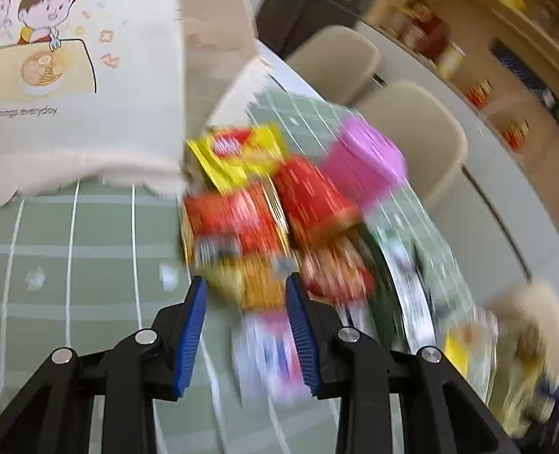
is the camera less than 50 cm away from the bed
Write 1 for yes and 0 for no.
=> not in frame
Along the viewing direction, how far away is pixel (139, 133)? Report lengths in centimetres. A rough figure will do. Leave out the unit.
=> 20
Given pixel (301, 321) and pixel (214, 363), return the one closer to the camera.
=> pixel (301, 321)
Locate a pink-and-white pouch with one point.
=> (269, 354)
Camera distance of the orange-yellow wrapper at (251, 286)? Report lengths in centimetres. A rough figure will do. Leave out the unit.
=> 19
